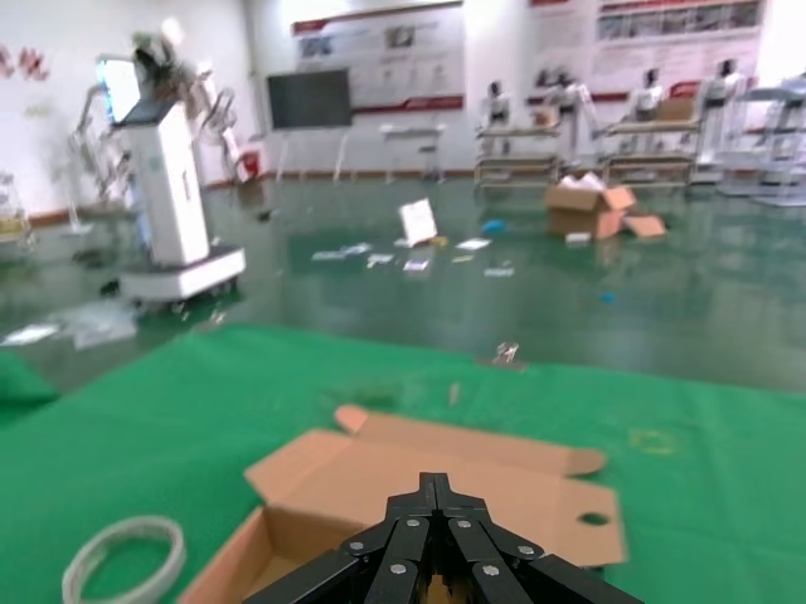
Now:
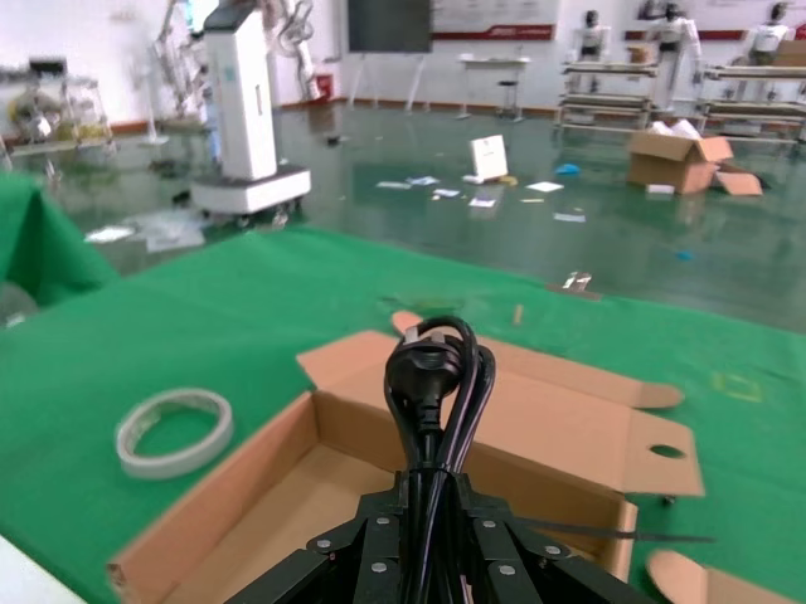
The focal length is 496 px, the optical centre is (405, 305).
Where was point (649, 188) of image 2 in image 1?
[568, 237]
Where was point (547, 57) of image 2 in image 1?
[461, 124]
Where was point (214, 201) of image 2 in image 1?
[146, 290]
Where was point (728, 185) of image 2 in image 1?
[636, 228]
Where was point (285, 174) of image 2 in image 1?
[218, 255]
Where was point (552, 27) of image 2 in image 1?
[462, 97]
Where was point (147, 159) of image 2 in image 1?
[71, 249]
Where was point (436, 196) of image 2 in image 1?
[370, 264]
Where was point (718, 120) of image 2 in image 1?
[619, 169]
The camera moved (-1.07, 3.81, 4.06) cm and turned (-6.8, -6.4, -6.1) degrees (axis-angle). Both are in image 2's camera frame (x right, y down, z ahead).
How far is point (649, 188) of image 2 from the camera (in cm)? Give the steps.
In image 1: (568, 237)
Lens distortion: small
Corrected for the turn = (568, 237) rotated by (6.8, 6.4, 6.1) degrees = (647, 193)
Parallax in y = 193 - 188 = 5 px, too small to triangulate
Depth by eye ≈ 387.2 cm
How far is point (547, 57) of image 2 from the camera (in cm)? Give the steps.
In image 1: (461, 124)
Lens distortion: small
Corrected for the turn = (461, 124) rotated by (6.8, 6.4, 6.1) degrees = (546, 60)
Parallax in y = 60 - 57 = 3 px, too small to triangulate
Depth by eye ≈ 669.8 cm
